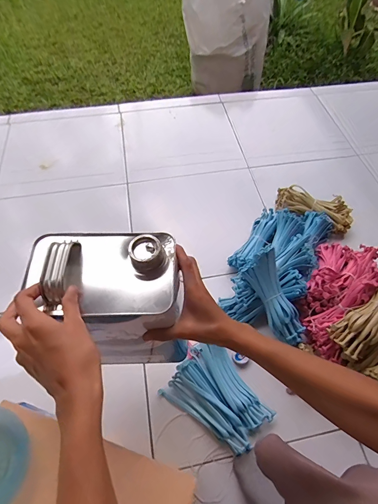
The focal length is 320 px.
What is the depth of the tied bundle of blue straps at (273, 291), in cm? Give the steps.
Edges: (261, 252), (296, 346)
Physical size ≈ 21.8 cm
Size in the image = √((296 − 261)² + (346 − 252)²) = 100 px
Depth = focal length × physical size ÷ size in the image = 320 × 21.8 ÷ 100 = 69.8 cm
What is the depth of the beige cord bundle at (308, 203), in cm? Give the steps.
Edges: (277, 190), (353, 221)
Physical size ≈ 23.6 cm
Size in the image = √((353 − 277)² + (221 − 190)²) = 82 px
Depth = focal length × physical size ÷ size in the image = 320 × 23.6 ÷ 82 = 92.1 cm
